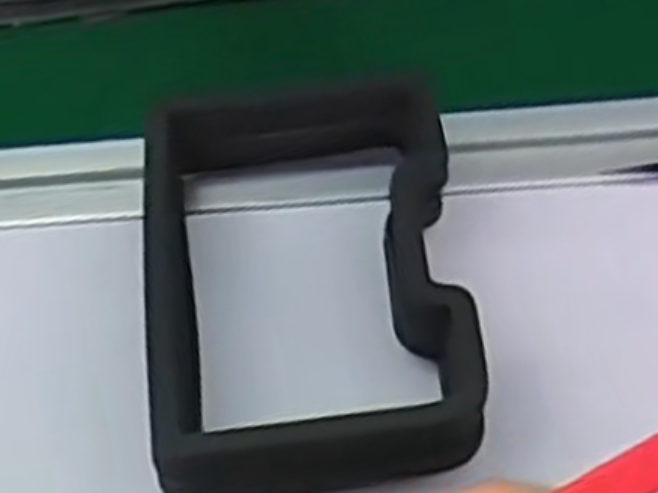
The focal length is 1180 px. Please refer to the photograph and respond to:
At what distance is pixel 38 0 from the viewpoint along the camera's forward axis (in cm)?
54.0

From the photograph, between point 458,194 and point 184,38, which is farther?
point 184,38

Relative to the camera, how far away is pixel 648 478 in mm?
267

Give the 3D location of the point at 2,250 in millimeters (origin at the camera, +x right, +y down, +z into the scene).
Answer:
(-128, 2, 462)

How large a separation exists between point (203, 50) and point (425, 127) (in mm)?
147

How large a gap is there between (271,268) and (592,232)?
4.77 inches

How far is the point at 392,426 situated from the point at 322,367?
0.041 m

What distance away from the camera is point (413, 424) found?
1.272ft

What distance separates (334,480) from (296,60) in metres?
0.222

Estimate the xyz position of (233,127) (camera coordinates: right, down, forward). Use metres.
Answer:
(-0.036, -0.045, 0.444)

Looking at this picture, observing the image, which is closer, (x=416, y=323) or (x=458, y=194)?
(x=416, y=323)

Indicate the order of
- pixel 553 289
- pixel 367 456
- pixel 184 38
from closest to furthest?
pixel 367 456, pixel 553 289, pixel 184 38

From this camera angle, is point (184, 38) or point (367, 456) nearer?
point (367, 456)

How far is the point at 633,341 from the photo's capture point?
0.423m

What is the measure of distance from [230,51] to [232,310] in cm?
14.9

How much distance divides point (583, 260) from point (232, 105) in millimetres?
142

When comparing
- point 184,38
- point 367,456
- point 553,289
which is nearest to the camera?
point 367,456

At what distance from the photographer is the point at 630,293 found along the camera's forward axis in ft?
1.419

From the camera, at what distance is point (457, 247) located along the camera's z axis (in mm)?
442

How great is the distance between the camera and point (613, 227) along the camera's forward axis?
44.5 cm

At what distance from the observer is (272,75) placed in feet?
1.770

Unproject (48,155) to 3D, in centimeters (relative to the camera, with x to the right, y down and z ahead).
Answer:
(-11.8, -3.8, 49.9)

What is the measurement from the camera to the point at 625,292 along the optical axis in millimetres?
432
